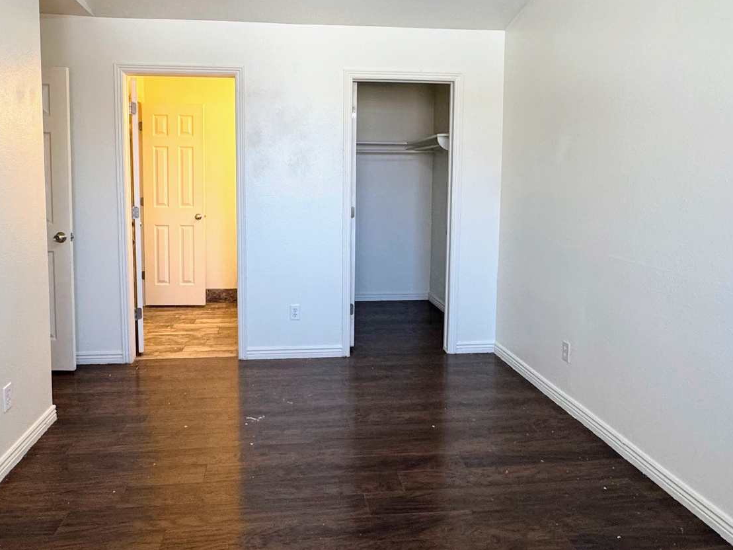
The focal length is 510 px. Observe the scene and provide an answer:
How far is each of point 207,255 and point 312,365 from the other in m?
2.20

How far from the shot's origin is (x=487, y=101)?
3.57 metres

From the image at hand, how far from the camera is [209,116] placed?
4.80 m

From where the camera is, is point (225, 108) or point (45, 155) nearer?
point (45, 155)

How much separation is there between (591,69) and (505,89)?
3.31ft

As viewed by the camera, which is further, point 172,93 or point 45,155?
point 172,93

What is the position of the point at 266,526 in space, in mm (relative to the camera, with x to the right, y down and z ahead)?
(-393, 923, 2004)

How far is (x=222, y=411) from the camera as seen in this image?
114 inches

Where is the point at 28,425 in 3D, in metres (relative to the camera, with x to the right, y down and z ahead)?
(-1.64, 0.71, 2.43)

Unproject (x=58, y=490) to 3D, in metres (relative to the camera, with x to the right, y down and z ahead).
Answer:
(-1.30, 0.89, 2.16)

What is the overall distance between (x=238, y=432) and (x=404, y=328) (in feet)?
6.97

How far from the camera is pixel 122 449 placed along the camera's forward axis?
8.15 feet

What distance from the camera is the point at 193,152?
4747mm

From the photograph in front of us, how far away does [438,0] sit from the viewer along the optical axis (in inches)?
120

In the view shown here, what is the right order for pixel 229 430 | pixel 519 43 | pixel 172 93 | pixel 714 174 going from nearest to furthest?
pixel 714 174 < pixel 229 430 < pixel 519 43 < pixel 172 93

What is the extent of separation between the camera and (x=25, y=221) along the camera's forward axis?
7.43 feet

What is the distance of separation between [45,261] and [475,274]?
2.76 m

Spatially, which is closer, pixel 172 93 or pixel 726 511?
pixel 726 511

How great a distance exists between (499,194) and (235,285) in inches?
119

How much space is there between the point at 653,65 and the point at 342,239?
6.84 feet

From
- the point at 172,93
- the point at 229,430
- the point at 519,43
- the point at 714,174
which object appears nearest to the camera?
the point at 714,174

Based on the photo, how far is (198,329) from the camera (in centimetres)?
439

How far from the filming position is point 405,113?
16.3ft
